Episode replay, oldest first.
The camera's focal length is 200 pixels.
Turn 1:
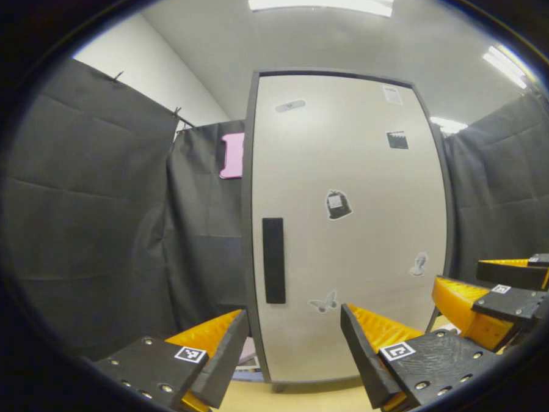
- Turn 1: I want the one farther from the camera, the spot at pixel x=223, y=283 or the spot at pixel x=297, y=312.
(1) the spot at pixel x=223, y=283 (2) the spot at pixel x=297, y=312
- 1
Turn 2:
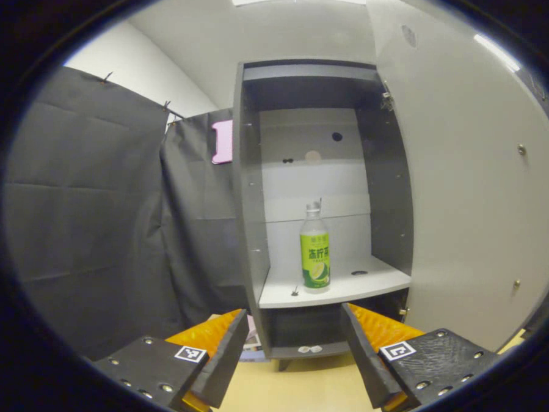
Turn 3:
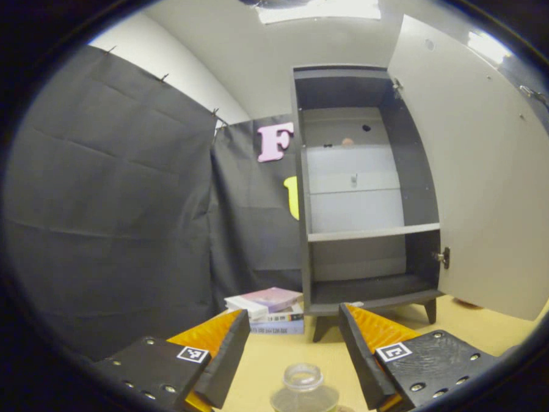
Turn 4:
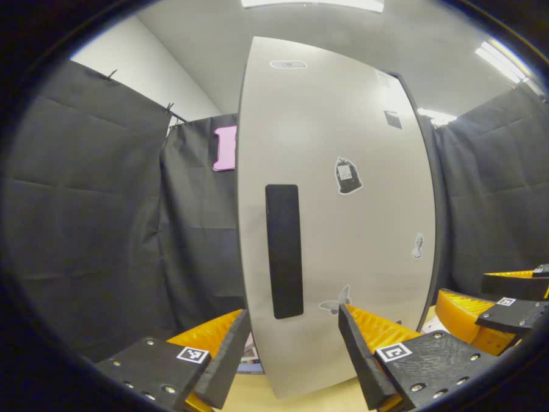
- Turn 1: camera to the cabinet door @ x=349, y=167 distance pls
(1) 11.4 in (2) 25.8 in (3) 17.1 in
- 1
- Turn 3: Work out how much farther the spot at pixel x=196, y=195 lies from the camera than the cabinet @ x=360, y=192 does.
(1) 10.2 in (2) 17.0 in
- 2
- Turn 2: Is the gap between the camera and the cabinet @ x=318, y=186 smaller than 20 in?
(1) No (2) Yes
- 1
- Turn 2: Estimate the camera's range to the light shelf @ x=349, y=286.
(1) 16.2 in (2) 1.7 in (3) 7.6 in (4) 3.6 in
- 1
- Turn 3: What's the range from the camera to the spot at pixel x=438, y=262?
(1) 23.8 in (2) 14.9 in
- 2
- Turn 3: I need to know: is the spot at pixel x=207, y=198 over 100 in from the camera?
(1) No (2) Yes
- 1
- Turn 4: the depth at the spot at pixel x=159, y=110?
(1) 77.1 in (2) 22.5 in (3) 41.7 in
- 3
